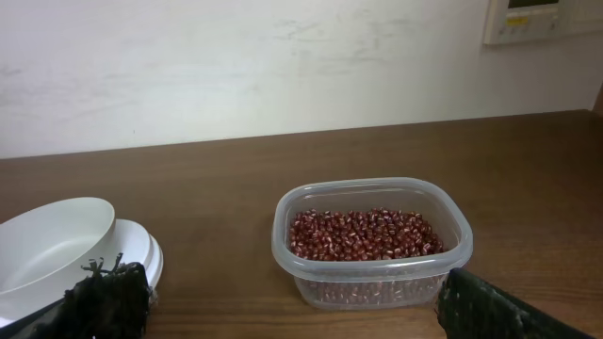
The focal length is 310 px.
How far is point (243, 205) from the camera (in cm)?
42.5
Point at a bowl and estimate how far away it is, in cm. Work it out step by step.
Pixel: (380, 283)
Endpoints: (273, 250), (472, 237)
Apparent span = sqrt((472 - 273)^2 + (250 - 237)^2) = 199 px
Physical span ≈ 15.4 cm
Depth = focal length * physical span / apparent span = 310 * 15.4 / 199 = 24.0 cm
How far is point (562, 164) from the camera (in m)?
0.44
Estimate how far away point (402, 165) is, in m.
0.48
